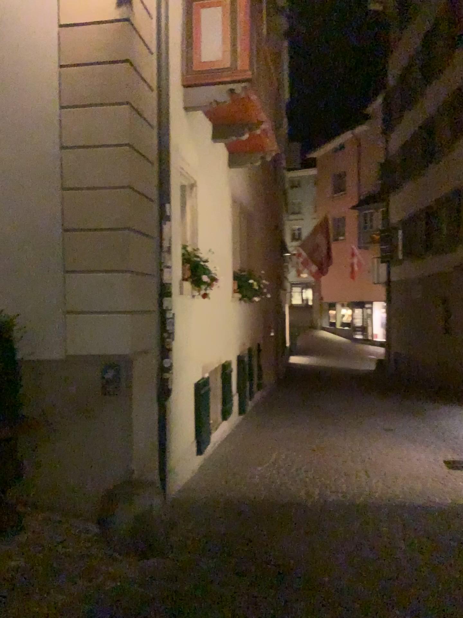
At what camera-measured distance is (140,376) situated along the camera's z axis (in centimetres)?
411

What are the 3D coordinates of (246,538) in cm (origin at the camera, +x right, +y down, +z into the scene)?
(12, 178, 388)

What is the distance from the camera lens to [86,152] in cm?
393

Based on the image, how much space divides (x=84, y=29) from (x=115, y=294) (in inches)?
80.2

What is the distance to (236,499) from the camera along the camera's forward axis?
4711mm

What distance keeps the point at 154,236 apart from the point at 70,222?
0.70 meters

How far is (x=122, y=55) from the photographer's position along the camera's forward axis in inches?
157

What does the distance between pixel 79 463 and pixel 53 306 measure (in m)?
1.22

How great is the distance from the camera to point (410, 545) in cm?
377

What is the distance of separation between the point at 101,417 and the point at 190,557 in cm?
118

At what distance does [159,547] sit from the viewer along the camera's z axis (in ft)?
12.3

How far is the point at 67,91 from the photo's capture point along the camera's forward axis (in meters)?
3.94

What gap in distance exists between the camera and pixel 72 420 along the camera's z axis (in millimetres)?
3926

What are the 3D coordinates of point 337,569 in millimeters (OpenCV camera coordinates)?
(702, 1751, 3379)

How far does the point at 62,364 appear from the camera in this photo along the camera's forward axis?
395 cm

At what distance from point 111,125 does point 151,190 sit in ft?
1.97

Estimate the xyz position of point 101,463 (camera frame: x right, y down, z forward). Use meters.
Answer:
(-0.98, 1.23, 3.93)

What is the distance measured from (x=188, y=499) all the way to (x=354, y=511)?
148 centimetres
